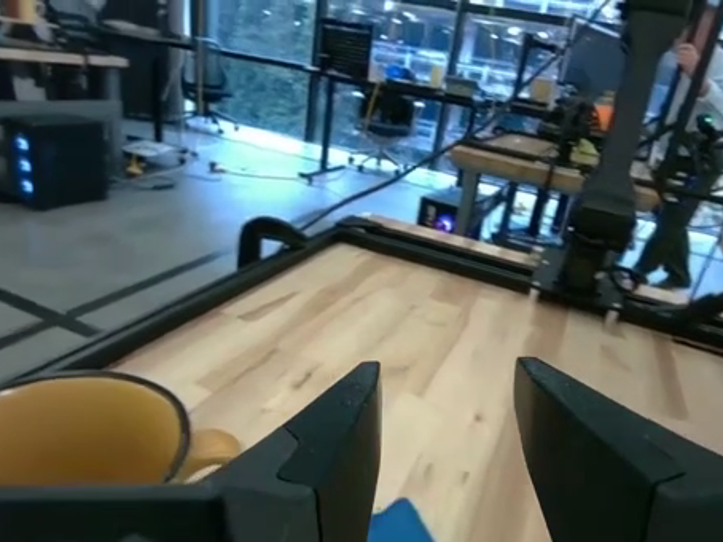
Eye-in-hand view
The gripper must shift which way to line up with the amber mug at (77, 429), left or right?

Left.

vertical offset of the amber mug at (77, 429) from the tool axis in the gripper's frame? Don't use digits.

Down by one hundred eight millimetres.

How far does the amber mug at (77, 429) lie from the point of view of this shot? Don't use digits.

Two hundred seventy-five millimetres.

